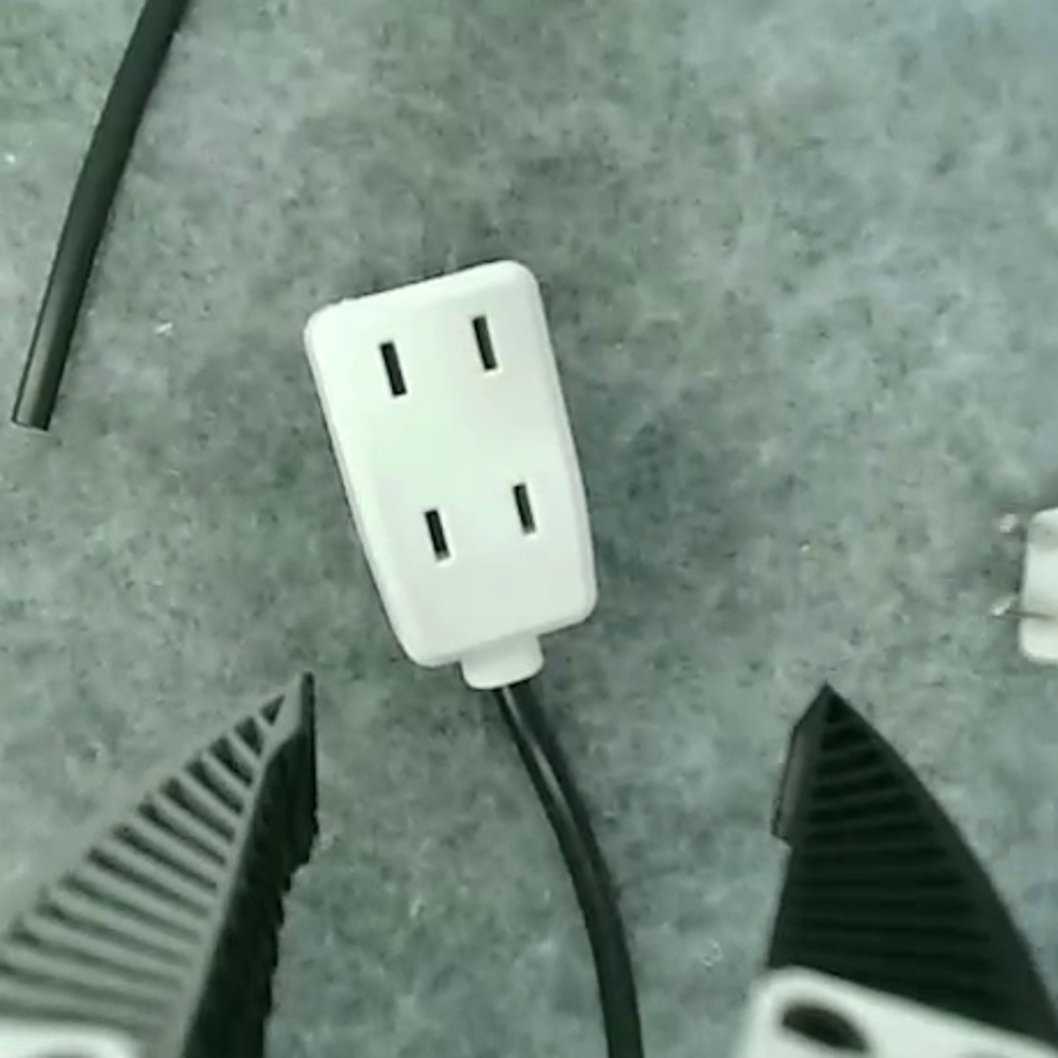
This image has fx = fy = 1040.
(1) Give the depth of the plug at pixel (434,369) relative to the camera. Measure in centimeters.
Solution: I'd estimate 13.0 centimeters.
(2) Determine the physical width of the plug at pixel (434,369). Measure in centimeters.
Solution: 3.0 centimeters, roughly.
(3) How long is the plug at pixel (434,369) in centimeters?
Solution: That's around 5.6 centimeters.
